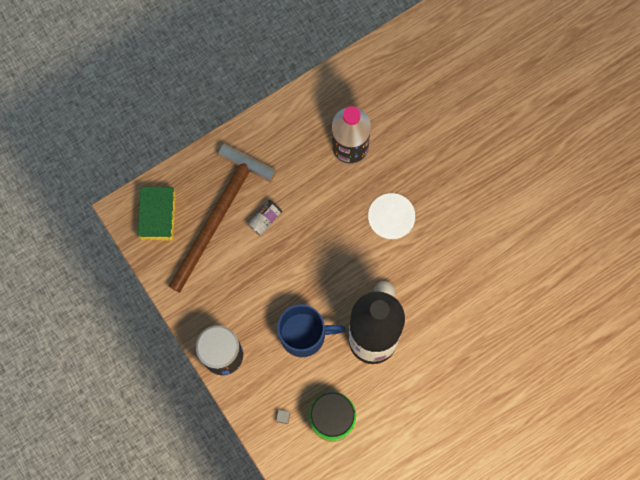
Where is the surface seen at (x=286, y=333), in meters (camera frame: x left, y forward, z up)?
(0.060, 2.073, -0.169)

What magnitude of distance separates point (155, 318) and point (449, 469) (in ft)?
3.320

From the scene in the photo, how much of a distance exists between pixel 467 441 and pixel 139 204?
0.730m

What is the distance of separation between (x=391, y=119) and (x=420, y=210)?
0.608ft

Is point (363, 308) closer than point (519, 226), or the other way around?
point (363, 308)

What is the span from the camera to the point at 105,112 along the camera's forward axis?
290.9 cm

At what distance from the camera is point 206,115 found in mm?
2904

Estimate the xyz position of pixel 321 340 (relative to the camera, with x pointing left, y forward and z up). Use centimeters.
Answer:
(-0.3, 200.3, -17.5)

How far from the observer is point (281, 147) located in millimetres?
2160

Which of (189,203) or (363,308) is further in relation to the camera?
(189,203)

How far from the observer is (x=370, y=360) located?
6.612 ft

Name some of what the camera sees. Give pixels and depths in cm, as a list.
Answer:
- hammer [220,208]: 210.7 cm
- bottle [350,136]: 201.1 cm

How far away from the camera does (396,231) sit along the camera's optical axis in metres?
2.115

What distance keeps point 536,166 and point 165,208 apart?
69.3cm

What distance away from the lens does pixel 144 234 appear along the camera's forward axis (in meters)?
2.091

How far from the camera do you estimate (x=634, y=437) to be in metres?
2.026

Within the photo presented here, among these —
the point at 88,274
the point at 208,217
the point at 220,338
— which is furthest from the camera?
the point at 88,274

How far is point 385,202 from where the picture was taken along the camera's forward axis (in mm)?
2128
